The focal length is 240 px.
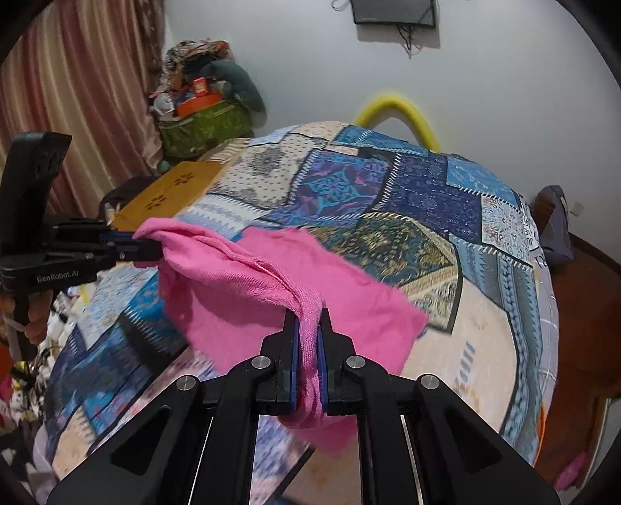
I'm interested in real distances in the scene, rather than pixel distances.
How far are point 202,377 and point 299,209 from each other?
0.343 m

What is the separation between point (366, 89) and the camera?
1.031 meters

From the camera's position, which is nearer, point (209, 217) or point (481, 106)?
point (209, 217)

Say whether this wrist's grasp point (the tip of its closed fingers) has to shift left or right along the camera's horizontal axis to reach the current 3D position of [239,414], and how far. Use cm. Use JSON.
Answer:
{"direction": "left", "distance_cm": 1.8}

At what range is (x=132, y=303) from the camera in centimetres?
30.5

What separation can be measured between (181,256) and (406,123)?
4.302 feet

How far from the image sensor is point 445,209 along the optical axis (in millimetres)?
400

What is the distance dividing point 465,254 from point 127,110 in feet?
6.619

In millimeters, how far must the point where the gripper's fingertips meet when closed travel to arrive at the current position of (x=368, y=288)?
128

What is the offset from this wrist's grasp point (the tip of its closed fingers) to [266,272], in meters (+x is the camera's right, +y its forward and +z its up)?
(-0.022, 0.010, 0.028)

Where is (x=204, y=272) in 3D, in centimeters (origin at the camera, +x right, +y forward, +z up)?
(-6.2, 14.2, -0.9)

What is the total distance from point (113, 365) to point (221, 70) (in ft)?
5.166

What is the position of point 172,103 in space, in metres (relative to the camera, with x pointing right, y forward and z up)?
(-0.946, 1.289, 1.120)

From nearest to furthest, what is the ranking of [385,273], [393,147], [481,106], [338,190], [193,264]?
1. [193,264]
2. [385,273]
3. [338,190]
4. [393,147]
5. [481,106]

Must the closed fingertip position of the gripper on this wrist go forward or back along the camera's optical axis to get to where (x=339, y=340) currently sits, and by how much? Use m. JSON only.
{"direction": "back", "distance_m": 0.038}

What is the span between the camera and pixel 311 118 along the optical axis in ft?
4.354

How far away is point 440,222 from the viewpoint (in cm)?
37.5

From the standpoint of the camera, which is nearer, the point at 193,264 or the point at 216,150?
the point at 193,264

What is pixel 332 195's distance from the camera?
465 mm

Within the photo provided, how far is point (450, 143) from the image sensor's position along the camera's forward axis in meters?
1.007

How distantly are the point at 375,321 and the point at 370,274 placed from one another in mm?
70

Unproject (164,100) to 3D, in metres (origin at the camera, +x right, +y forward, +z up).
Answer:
(-1.028, 1.275, 1.171)

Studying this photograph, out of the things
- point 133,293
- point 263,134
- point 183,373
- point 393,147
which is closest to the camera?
point 183,373

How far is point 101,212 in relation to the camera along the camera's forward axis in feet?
2.561

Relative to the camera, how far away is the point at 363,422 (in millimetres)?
54

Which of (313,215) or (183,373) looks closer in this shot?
(183,373)

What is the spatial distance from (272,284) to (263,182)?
483mm
